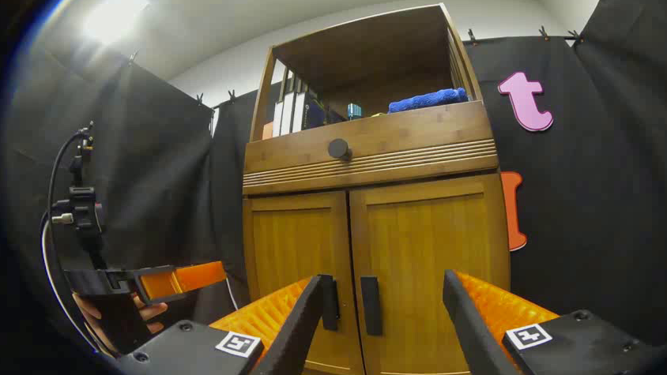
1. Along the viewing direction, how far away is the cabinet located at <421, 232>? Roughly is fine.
17 inches
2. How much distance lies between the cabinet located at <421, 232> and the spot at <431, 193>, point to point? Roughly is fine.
3 inches
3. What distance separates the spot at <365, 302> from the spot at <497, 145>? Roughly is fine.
31 inches
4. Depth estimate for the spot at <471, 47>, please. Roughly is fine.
35 inches
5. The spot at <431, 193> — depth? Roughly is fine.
18 inches
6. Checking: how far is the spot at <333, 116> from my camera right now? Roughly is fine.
36 inches
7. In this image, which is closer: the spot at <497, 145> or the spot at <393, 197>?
the spot at <393, 197>
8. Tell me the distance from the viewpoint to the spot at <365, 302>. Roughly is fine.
18 inches
